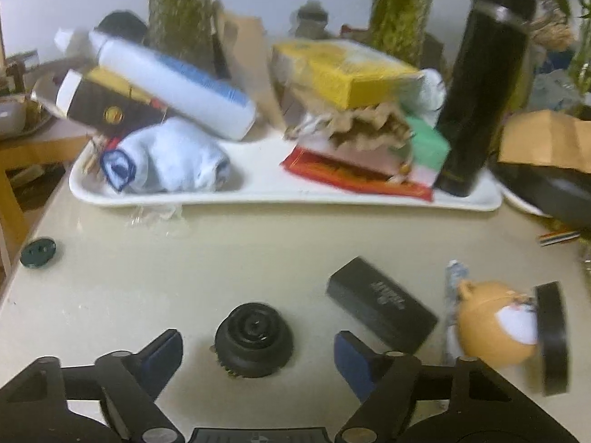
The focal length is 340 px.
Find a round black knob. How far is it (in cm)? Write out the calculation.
Position in the image: (254, 341)
Endpoints: (224, 368), (283, 317)
Span in the image = √((283 - 224)² + (368 - 317)²) = 78 px
True span ≈ 3.9 cm
Distance = focal length × true span / span in the image = 340 × 3.9 / 78 = 17.0 cm
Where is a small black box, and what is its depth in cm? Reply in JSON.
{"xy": [382, 305], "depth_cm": 18.3}
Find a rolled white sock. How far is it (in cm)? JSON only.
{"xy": [171, 162], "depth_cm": 23.4}
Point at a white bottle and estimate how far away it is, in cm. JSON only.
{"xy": [176, 87], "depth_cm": 27.4}
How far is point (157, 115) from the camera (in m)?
0.285
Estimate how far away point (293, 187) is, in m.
0.275
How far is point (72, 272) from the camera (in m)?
0.204
